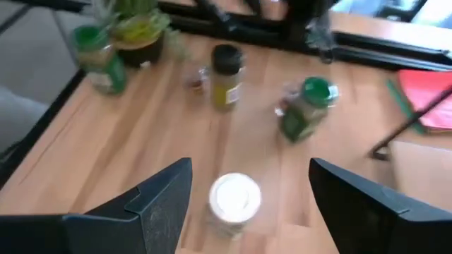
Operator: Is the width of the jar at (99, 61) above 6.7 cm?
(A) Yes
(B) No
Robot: (B) No
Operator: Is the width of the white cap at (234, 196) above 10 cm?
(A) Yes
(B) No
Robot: (B) No
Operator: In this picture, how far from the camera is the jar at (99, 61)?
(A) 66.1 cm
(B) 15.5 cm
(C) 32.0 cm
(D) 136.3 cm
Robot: (C) 32.0 cm
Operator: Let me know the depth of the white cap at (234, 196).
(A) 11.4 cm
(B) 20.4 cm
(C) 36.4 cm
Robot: (B) 20.4 cm
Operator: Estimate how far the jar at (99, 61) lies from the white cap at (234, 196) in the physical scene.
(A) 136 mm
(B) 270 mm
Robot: (B) 270 mm
